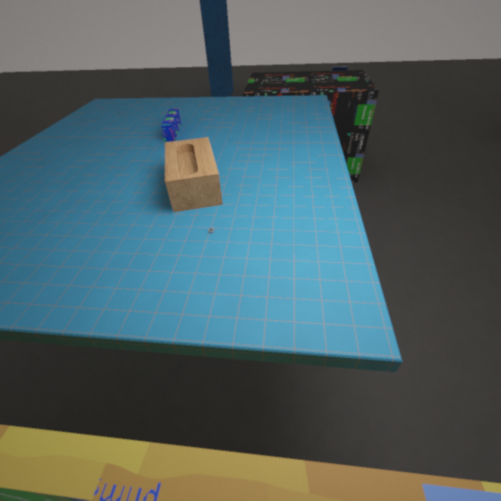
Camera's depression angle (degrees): 43
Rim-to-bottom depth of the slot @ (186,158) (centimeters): 1.9
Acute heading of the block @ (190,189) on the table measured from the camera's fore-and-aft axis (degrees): 10
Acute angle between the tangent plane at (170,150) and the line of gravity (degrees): 90
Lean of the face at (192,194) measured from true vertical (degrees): 0
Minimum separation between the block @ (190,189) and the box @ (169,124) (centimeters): 17.7
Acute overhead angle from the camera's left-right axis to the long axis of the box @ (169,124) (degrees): 87
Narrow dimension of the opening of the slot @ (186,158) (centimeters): 3.7
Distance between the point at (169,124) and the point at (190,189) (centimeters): 35.6
